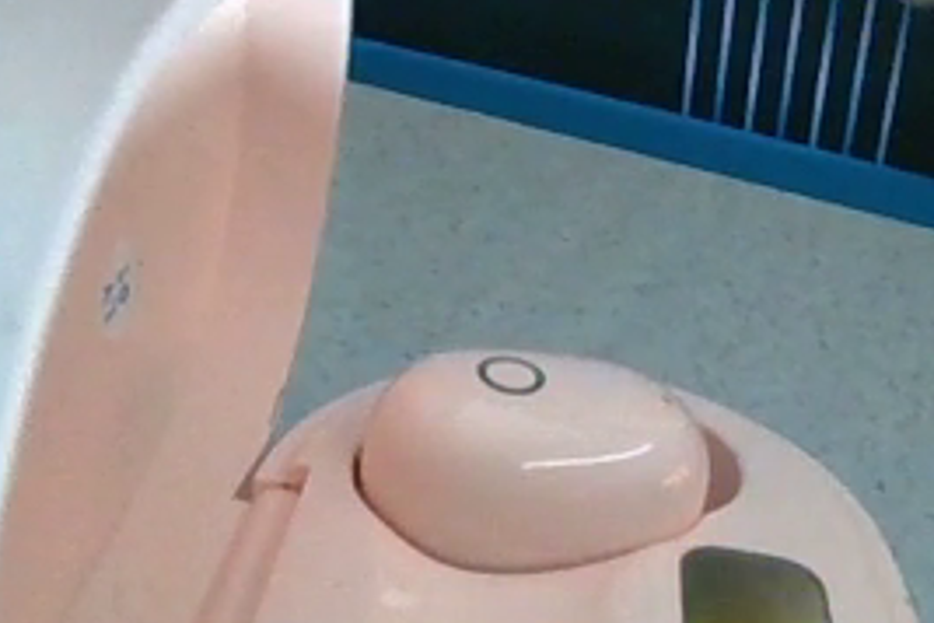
(1) Should a planner that only sees the left half of the picture be able to grasp the lid?
Solution: Yes.
(2) Looking at a see-through print of this image from behind, is the lid to the right or left of the pink earbud at pixel 508,463?
Solution: Right.
(3) If a lamp at the camera lit two equally pale objects, which would get less light, the lid or the pink earbud at pixel 508,463?
Solution: The pink earbud.
(4) Considering only the pink earbud at pixel 508,463 and the lid, is the pink earbud at pixel 508,463 in the background or the foreground?
Solution: The background.
